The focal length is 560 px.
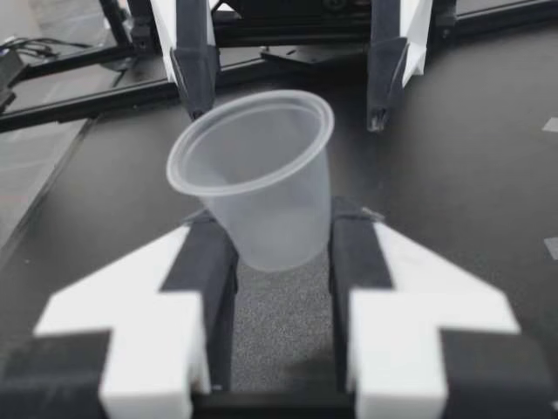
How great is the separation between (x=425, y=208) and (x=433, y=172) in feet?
0.141

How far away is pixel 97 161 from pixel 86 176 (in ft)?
0.099

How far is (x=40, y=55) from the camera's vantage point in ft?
2.794

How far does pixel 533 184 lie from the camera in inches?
14.78

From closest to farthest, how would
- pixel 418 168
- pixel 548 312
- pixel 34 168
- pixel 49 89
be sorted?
pixel 548 312, pixel 418 168, pixel 34 168, pixel 49 89

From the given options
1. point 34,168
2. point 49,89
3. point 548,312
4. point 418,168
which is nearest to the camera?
point 548,312

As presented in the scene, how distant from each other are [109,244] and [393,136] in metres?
0.249

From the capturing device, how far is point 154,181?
19.93 inches

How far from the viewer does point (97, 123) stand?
2.144 feet

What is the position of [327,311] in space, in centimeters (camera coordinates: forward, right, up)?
(32.8, 3.0, -5.5)

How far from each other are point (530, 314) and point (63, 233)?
365 mm

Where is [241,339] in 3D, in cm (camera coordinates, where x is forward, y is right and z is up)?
(32.9, -2.1, -7.2)

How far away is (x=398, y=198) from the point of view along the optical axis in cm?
39.8

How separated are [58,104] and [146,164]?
8.66 inches

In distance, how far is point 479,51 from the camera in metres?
0.553

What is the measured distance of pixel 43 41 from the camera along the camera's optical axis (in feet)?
2.786

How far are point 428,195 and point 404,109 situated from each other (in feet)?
0.439

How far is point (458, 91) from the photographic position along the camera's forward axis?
50.3 cm

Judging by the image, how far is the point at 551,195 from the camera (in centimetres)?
36.2

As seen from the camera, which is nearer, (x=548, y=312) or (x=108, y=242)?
(x=548, y=312)

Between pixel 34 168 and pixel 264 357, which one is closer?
pixel 264 357

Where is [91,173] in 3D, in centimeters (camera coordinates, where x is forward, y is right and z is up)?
(55.1, -18.4, 4.4)

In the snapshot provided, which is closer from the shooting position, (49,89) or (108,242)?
(108,242)
